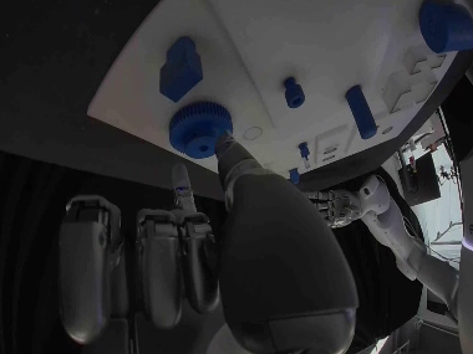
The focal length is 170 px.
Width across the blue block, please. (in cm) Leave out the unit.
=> 2.6
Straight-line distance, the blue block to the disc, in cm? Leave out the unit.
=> 6.2
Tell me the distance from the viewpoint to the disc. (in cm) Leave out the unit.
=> 13.3
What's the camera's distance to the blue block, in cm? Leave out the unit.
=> 7.1
